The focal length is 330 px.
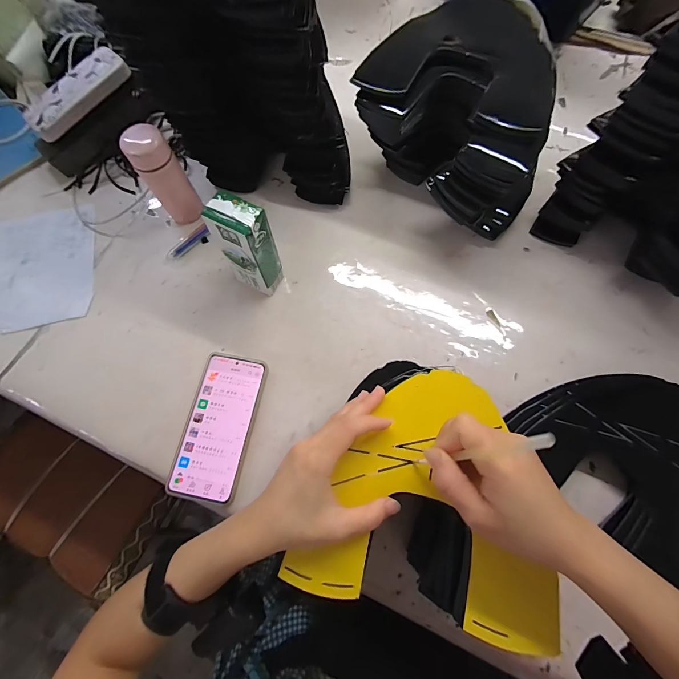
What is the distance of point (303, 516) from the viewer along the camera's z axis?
0.234 metres

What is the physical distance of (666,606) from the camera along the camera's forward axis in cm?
20.3

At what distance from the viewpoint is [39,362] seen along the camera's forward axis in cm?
42.1

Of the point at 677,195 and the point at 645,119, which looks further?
the point at 677,195

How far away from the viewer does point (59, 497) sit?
571 millimetres

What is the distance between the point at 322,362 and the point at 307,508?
0.200 metres

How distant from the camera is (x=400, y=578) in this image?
0.335 metres

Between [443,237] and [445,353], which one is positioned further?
[443,237]

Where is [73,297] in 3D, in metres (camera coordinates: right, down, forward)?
(-0.360, -0.057, 0.444)

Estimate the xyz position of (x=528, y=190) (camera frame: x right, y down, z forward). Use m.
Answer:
(0.247, -0.195, 0.429)

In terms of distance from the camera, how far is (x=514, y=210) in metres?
0.442

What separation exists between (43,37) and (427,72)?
61.5cm

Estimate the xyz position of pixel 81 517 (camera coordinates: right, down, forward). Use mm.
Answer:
(-440, 303, 559)

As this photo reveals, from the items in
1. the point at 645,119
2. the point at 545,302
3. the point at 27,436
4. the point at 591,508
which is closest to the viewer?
the point at 645,119

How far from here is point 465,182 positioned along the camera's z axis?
369 mm

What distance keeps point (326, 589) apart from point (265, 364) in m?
0.237

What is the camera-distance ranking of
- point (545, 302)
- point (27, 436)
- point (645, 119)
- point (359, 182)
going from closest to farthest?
point (645, 119) < point (545, 302) < point (359, 182) < point (27, 436)

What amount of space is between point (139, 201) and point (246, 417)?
1.204 feet

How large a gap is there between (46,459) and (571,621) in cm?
79.7

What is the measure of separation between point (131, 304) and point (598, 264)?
627 millimetres

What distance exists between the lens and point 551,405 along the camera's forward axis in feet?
1.173

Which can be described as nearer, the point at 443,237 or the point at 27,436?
the point at 443,237

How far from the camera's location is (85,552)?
1.802ft
